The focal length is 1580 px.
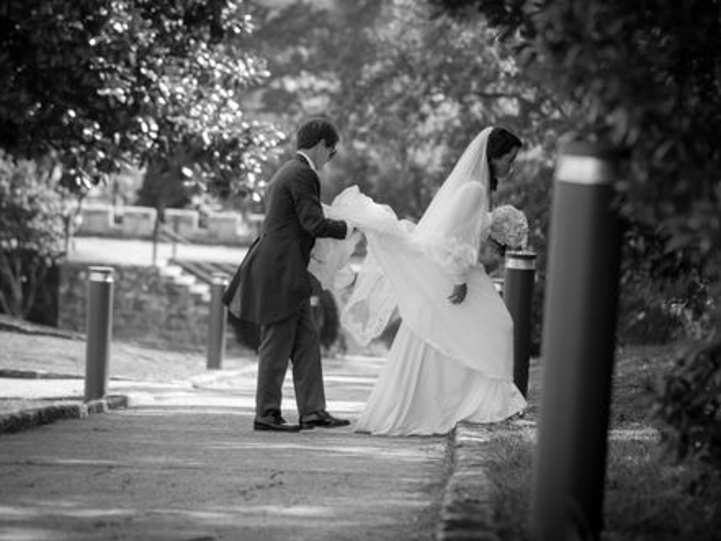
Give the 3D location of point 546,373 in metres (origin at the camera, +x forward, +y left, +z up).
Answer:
(4.94, -0.58, -0.32)

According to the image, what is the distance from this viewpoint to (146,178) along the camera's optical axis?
2275 inches

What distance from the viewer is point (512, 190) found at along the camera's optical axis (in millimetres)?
25418

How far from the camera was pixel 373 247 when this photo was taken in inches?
418

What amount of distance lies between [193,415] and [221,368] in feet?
28.6

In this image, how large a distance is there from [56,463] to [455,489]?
2.50 m

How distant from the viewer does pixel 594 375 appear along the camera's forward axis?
4.90m

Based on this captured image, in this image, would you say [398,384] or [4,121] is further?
[4,121]

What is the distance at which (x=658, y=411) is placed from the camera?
5537 mm

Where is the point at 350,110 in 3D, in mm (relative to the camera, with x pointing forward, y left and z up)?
(35175, 219, 3575)

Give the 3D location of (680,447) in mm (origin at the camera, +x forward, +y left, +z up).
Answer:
(5451, -1112, -613)

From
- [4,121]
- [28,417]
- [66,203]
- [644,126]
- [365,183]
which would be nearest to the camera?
[644,126]

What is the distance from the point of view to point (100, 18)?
1398cm

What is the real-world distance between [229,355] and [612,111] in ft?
92.2

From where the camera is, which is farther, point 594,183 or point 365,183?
point 365,183

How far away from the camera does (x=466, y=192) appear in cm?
1031

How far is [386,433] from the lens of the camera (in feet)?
33.6

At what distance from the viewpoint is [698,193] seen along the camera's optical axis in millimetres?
4731

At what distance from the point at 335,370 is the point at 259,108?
33.0 meters

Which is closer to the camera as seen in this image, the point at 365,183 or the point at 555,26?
the point at 555,26

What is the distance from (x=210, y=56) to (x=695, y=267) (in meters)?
11.1

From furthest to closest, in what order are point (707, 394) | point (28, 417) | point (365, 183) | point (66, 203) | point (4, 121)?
point (365, 183) → point (66, 203) → point (4, 121) → point (28, 417) → point (707, 394)

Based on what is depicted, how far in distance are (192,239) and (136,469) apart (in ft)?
142
